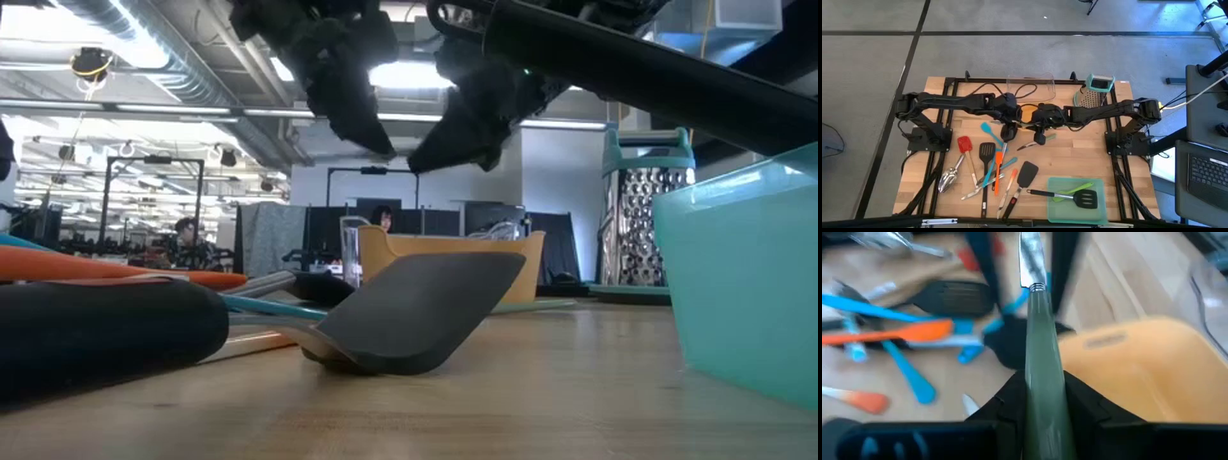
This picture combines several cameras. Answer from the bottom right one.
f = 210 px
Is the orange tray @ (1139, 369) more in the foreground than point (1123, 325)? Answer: No.
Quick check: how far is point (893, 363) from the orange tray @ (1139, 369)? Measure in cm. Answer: 31.1 cm.
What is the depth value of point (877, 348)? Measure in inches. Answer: 10.9 in.
